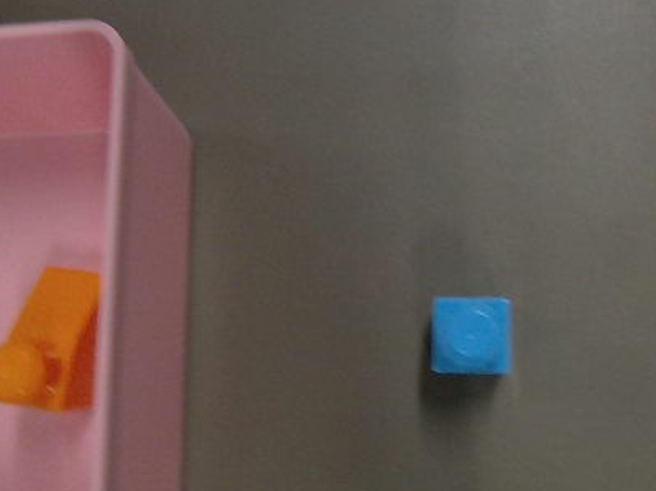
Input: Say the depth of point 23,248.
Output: Somewhere near 39.2 centimetres.
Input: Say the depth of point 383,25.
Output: Somewhere near 37.8 centimetres.
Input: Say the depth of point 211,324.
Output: Somewhere near 36.9 centimetres.
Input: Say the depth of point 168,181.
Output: Somewhere near 34.3 centimetres.
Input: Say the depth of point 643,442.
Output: Somewhere near 32.8 centimetres.
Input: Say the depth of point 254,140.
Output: Somewhere near 38.0 centimetres.
